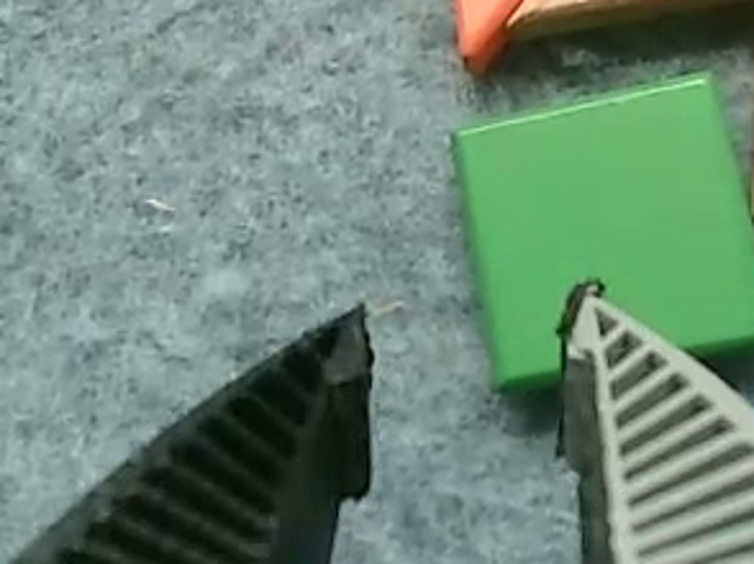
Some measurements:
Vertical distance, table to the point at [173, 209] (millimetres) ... 0
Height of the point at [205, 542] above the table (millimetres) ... 64
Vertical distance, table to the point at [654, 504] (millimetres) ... 58
